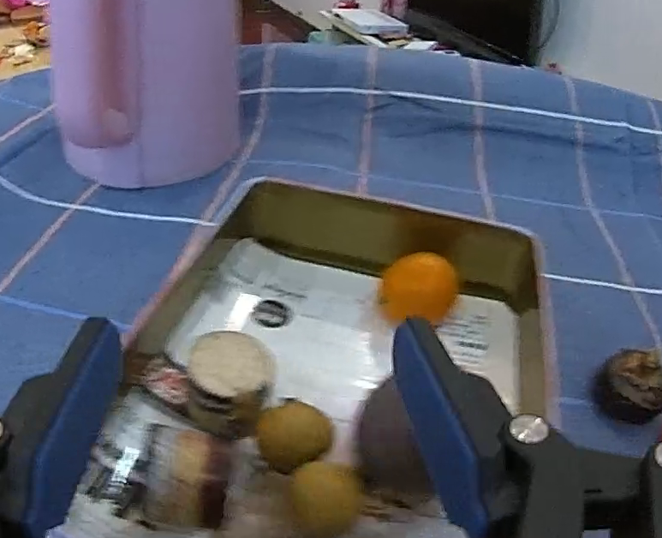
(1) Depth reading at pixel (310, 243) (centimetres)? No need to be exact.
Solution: It's roughly 28 centimeters from the lens.
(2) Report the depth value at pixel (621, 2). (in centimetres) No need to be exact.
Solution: Roughly 123 centimeters.
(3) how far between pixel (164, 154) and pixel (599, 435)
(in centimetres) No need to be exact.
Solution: About 30 centimeters, straight-line.
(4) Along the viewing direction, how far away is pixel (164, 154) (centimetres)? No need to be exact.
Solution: It's about 32 centimeters away.
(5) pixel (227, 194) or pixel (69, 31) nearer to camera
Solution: Pixel (69, 31), I think.
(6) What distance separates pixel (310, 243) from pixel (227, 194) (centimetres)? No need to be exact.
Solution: I get 9 centimeters.
